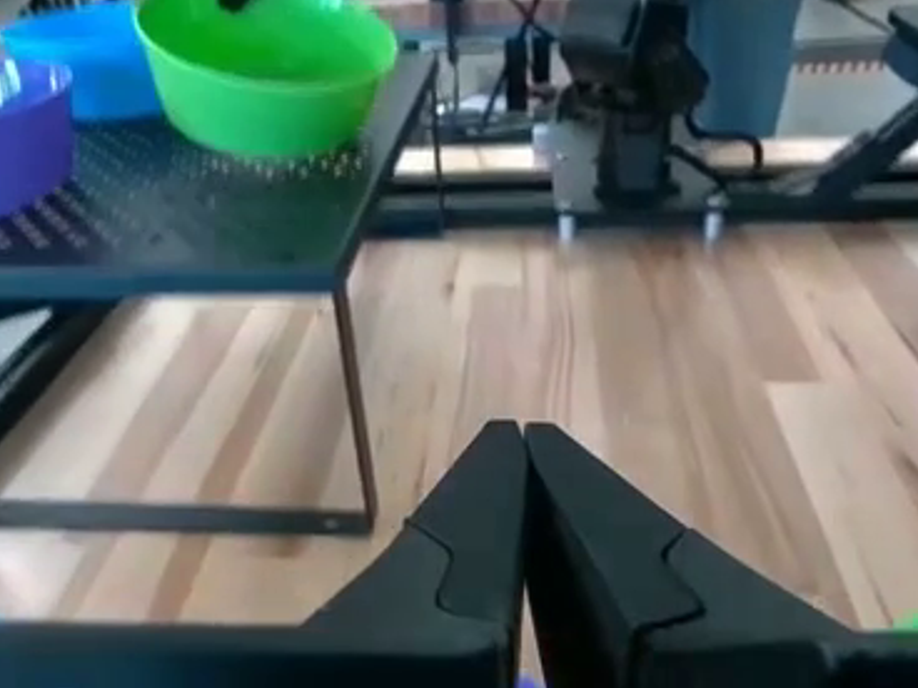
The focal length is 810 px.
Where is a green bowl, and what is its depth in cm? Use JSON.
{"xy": [308, 93], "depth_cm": 34.2}
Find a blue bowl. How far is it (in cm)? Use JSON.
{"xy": [68, 36], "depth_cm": 46.2}
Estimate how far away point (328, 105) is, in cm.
35.0
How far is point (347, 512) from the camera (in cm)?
35.6
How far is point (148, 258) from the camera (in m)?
0.290
